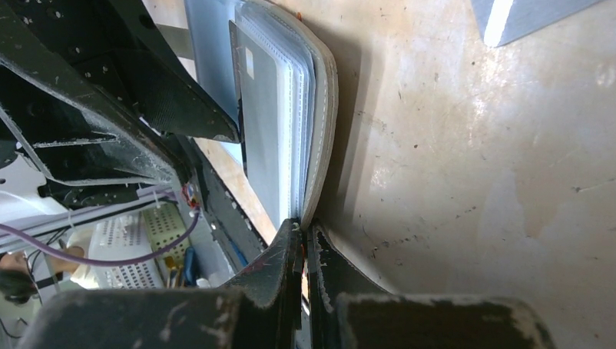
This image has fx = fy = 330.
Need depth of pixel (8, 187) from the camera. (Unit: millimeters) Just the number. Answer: 338
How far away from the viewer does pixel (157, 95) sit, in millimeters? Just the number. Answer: 188
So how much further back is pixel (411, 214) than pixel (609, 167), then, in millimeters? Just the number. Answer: 45
